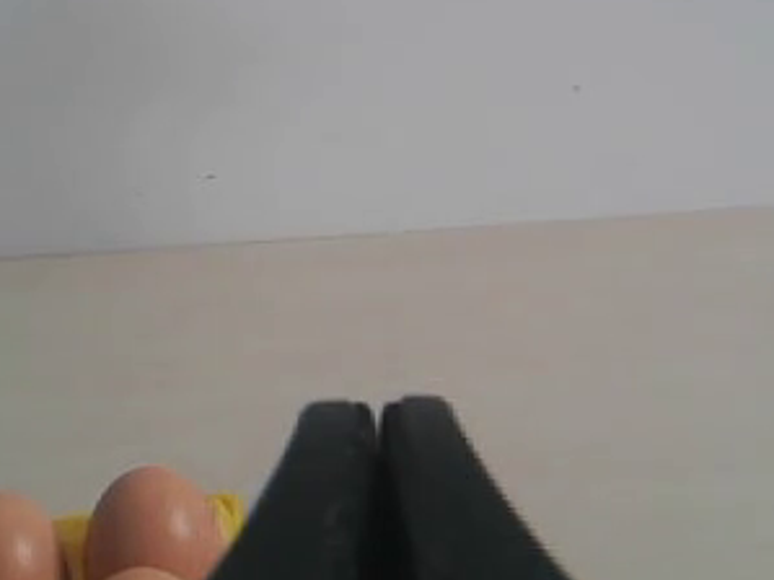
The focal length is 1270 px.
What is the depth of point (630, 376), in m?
0.564
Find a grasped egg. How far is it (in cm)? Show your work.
Location: (151, 519)
Edge pixels: (88, 531), (219, 522)
Apparent size = √((219 - 88)² + (531 - 522)²) = 131 px
True size ≈ 3.9 cm
Depth = focal length · true size / apparent size = 1270 · 3.9 / 131 = 37.8 cm
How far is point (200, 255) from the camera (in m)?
0.722
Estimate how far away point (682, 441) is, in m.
0.517
